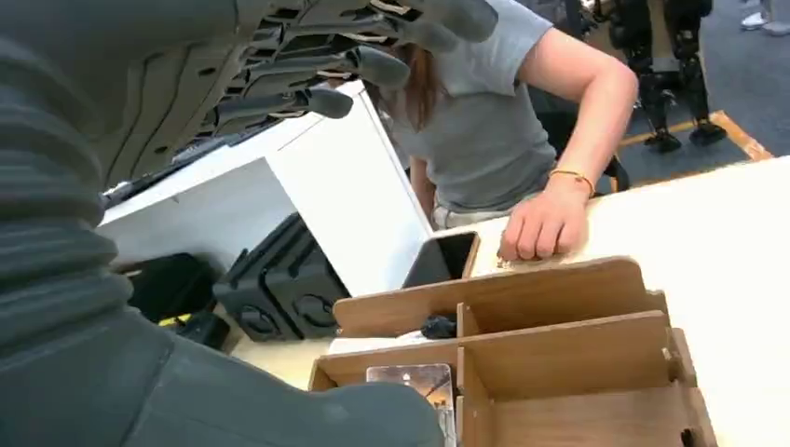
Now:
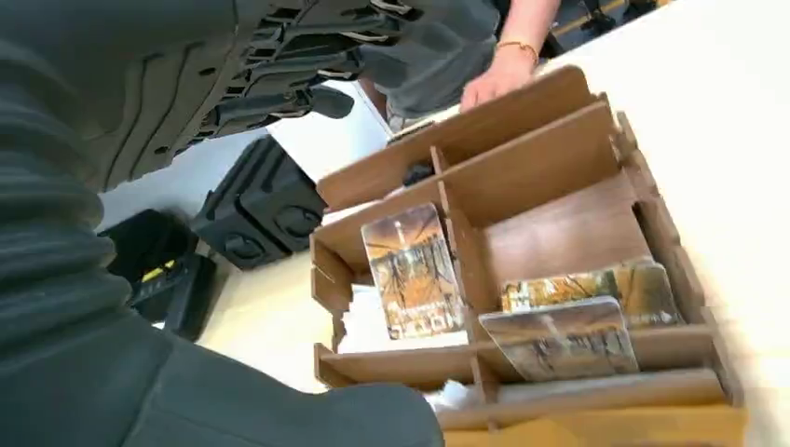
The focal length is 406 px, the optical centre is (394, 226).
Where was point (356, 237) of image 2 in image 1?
[360, 375]
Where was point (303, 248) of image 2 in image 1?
[315, 336]
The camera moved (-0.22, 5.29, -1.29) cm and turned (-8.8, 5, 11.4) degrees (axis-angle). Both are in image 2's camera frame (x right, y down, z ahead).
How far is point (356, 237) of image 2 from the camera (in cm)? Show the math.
Same point in image 1: (360, 375)
Lens distortion: small
With the camera's turn undone = (360, 375) rotated by (8.8, -5, -11.4) degrees = (350, 316)
Disparity in y = 316 − 237 = 79 px
Pixels from centre = 316 − 226 = 90 px
Depth = (focal length × move down − pixels from centre × move ahead) ÷ disparity = (406 × 5.29 − 90 × (-1.29)) ÷ 79 = (2147.74 − (-116.1)) ÷ 79 = 2263.84 ÷ 79 = 28.7 cm
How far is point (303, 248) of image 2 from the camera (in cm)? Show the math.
Same point in image 1: (315, 336)
Lens distortion: small
With the camera's turn undone = (315, 336) rotated by (8.8, -5, -11.4) degrees = (298, 290)
Disparity in y = 290 − 248 = 42 px
Pixels from centre = 290 − 226 = 64 px
Depth = (focal length × move down − pixels from centre × move ahead) ÷ disparity = (406 × 5.29 − 64 × (-1.29)) ÷ 42 = (2147.74 − (-82.56)) ÷ 42 = 2230.3 ÷ 42 = 53.1 cm
